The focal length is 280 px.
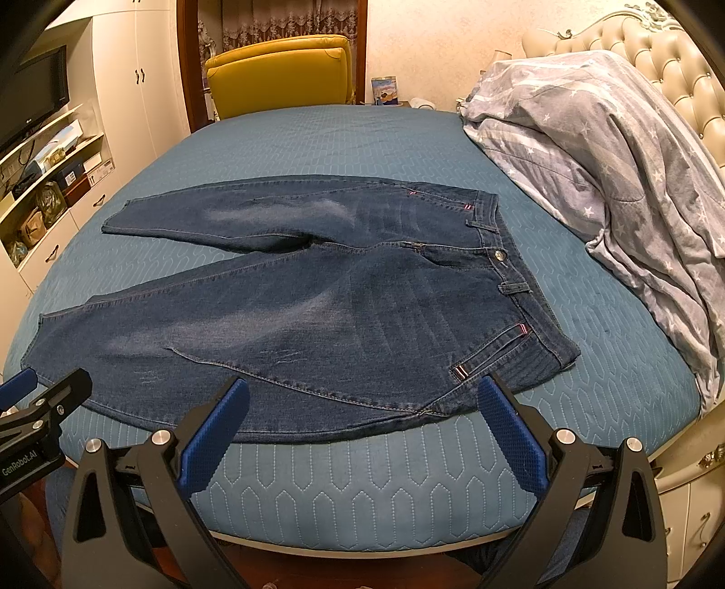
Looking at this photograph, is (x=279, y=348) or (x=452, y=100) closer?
(x=279, y=348)

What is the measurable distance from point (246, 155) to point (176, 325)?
635 millimetres

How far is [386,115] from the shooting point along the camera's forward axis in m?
1.078

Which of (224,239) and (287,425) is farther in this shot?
(224,239)

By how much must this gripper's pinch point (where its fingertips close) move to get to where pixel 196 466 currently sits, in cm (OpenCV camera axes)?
(-5.0, 1.2, -6.9)

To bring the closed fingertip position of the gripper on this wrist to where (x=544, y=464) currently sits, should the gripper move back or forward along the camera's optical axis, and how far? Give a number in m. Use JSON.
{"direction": "back", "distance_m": 0.073}

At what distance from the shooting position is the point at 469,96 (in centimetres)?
109.8

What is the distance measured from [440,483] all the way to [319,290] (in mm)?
244

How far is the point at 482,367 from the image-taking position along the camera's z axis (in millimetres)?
266

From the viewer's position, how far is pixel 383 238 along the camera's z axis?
15.17 inches

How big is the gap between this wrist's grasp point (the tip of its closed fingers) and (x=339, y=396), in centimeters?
13.1

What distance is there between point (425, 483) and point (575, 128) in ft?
2.177

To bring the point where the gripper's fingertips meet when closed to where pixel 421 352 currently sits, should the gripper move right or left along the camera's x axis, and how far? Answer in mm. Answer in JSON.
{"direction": "right", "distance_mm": 56}

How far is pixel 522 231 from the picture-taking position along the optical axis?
0.458 metres

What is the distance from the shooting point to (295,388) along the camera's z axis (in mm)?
251

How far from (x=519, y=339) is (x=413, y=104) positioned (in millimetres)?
2019

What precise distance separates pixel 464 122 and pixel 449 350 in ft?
4.139

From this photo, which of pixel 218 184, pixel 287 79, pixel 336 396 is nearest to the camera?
pixel 336 396

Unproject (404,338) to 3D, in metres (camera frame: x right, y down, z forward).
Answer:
(0.042, 0.040, 0.289)

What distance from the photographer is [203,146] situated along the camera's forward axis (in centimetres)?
84.4

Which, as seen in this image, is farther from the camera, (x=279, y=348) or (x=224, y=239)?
(x=224, y=239)

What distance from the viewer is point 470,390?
9.75 inches

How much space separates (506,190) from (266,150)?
683 mm

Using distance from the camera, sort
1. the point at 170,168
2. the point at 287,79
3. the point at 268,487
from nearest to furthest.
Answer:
the point at 268,487 < the point at 170,168 < the point at 287,79

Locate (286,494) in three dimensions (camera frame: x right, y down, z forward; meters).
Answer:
(-0.066, 0.164, 0.188)

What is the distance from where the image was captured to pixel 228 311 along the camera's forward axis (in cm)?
31.2

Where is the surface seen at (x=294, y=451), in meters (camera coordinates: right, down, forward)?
(-0.062, 0.134, 0.215)
